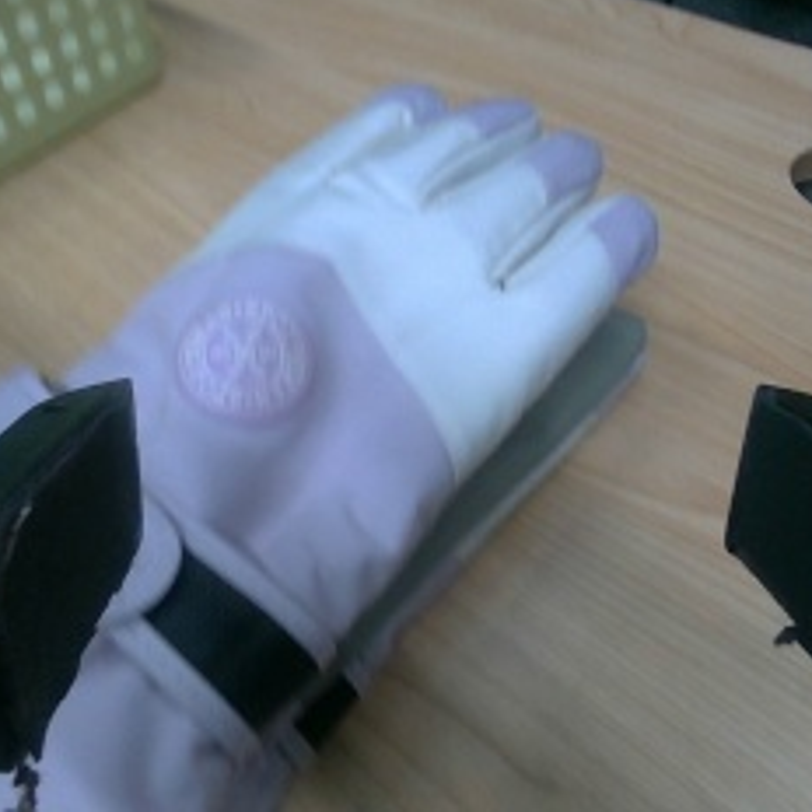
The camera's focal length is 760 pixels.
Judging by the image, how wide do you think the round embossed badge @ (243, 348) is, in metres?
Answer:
0.027 m
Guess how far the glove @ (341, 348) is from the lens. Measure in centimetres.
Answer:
17.1 cm
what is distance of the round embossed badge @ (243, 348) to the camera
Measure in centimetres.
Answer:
16.2 cm
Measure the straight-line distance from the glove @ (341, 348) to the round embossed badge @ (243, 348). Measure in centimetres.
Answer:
2.3 cm
